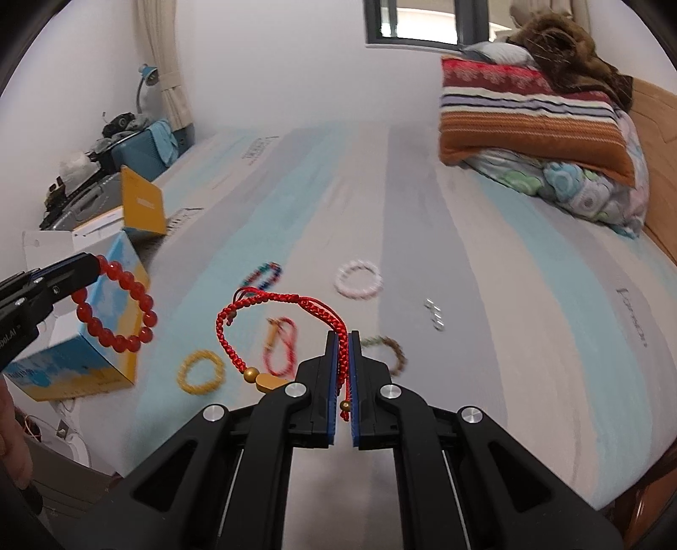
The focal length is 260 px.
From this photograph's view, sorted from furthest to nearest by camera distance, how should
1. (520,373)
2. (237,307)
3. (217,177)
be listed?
(217,177), (520,373), (237,307)

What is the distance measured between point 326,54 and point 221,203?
0.854 m

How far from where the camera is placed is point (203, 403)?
0.241 m

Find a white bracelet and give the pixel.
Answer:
(359, 279)

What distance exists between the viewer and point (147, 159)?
0.868m

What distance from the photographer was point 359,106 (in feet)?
3.277

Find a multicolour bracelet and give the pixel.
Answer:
(261, 272)

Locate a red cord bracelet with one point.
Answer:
[271,305]

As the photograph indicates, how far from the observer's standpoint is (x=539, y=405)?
0.686ft

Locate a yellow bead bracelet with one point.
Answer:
(199, 372)

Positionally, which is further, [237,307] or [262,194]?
[262,194]

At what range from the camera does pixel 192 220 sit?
568mm

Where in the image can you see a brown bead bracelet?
(389, 351)

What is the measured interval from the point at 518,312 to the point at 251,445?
373 mm

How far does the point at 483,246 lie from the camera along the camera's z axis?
428 millimetres

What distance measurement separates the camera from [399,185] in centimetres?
63.4

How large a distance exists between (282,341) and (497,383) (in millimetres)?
258

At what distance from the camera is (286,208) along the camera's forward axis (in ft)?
1.840

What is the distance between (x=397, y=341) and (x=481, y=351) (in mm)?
105

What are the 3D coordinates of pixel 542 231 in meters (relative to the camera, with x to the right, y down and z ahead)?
(0.448, -0.101, 0.466)

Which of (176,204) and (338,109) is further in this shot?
(338,109)

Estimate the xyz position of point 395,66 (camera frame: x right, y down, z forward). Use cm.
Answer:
(21.9, -91.2, 85.2)
